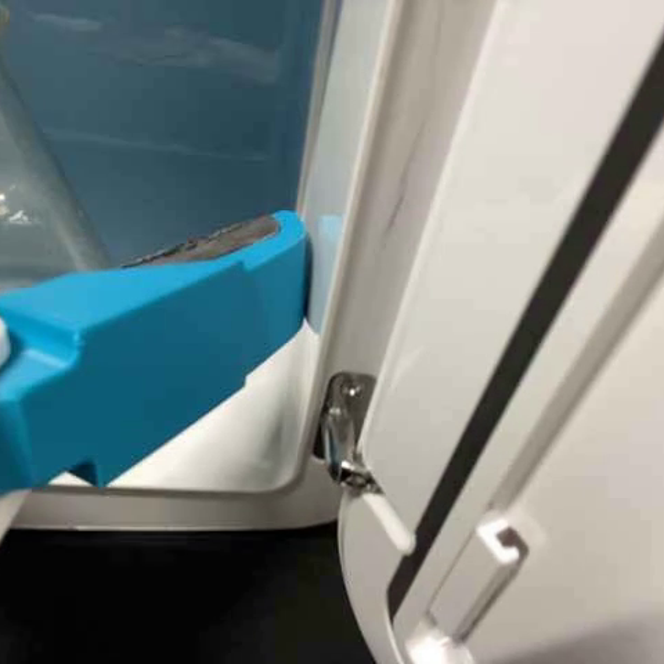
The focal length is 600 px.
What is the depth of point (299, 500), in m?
0.183
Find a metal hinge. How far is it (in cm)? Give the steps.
Pixel: (349, 393)
Edge pixels: (346, 372), (348, 487)
Apparent span = √((348 - 346)² + (487 - 372)²) = 115 px
Real span ≈ 2.8 cm
Distance from the camera = focal length · real span / apparent span = 600 · 2.8 / 115 = 14.6 cm
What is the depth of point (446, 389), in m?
0.115
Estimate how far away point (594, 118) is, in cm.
7.7
